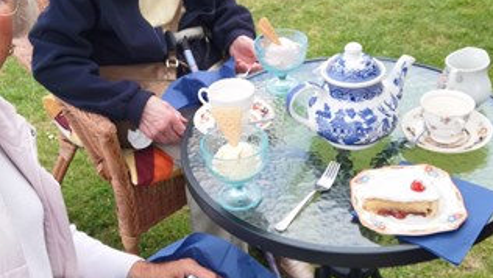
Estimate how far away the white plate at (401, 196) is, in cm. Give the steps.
Opposite edges: (350, 203), (462, 198)
Actual size ≈ 27.6 cm
Size in pixels = √((462 − 350)² + (203 − 198)²) = 112 px
Focal length ≈ 660 px
Depth = focal length × actual size / size in pixels = 660 × 27.6 / 112 = 162.6 cm
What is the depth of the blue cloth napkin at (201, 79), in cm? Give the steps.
Opposite edges: (171, 105), (231, 59)
Actual size ≈ 26.9 cm
Size in pixels = √((231 − 171)² + (105 − 59)²) = 76 px
Depth = focal length × actual size / size in pixels = 660 × 26.9 / 76 = 233.6 cm
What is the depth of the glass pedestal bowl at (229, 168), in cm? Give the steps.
Opposite edges: (247, 124), (247, 211)
Actual size ≈ 23.3 cm
Size in pixels = 211 − 124 = 87 px
Depth = focal length × actual size / size in pixels = 660 × 23.3 / 87 = 176.8 cm
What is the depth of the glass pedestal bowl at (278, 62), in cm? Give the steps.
Opposite edges: (281, 30), (281, 95)
Actual size ≈ 22.5 cm
Size in pixels = 95 − 30 = 65 px
Depth = focal length × actual size / size in pixels = 660 × 22.5 / 65 = 228.5 cm
